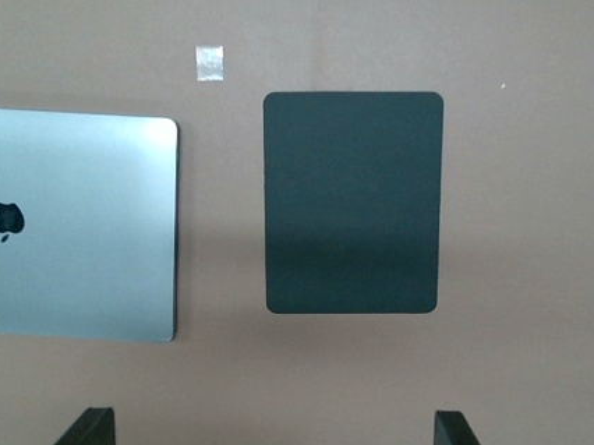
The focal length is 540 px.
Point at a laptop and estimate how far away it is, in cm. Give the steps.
Position in the image: (24, 222)
Edges: (11, 332), (23, 111)
Apparent span = sqrt((23 - 11)**2 + (332 - 111)**2) = 221 px
Physical span ~ 21.0 cm
Distance from the camera = focal length * physical span / apparent span = 540 * 21.0 / 221 = 51.3 cm
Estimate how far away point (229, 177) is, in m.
0.500
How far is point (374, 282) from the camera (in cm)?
51.4
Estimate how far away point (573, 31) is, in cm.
48.2
